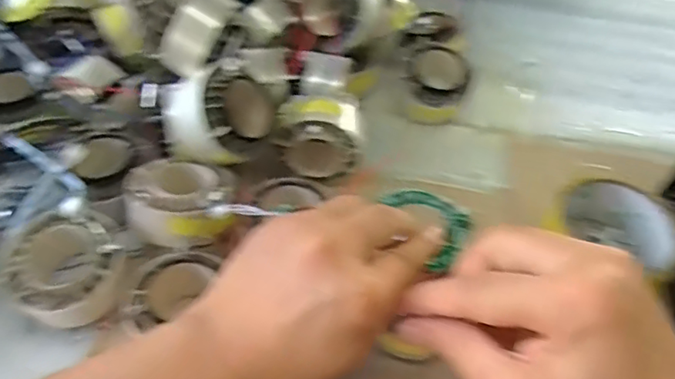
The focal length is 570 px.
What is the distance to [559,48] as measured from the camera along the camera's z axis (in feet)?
1.942

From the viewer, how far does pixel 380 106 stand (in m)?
0.483

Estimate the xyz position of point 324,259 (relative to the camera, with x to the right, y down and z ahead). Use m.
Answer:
(-0.006, 0.032, 0.260)

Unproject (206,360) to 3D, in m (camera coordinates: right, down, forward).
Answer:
(-0.062, 0.080, 0.266)

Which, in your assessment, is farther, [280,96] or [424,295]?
[280,96]

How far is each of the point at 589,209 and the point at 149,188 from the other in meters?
0.308

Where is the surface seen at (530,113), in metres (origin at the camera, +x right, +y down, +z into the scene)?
(0.175, -0.069, 0.515)

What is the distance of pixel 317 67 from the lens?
425 mm

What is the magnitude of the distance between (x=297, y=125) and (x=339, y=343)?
0.180 meters

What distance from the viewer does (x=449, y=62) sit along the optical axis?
47.8cm

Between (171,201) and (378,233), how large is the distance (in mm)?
141

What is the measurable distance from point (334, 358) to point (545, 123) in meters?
0.334

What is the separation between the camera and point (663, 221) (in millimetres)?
378

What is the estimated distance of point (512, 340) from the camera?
9.76 inches

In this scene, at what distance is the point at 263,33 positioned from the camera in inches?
17.98

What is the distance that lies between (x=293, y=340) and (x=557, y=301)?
0.118 m

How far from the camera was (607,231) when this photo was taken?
16.15 inches

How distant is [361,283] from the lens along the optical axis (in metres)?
0.261

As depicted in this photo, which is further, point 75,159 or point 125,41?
point 125,41

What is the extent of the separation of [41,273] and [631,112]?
1.668ft

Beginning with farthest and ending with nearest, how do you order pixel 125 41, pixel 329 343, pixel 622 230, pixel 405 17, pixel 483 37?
pixel 483 37 → pixel 405 17 → pixel 125 41 → pixel 622 230 → pixel 329 343

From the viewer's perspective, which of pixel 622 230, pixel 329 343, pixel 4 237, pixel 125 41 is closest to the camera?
pixel 329 343
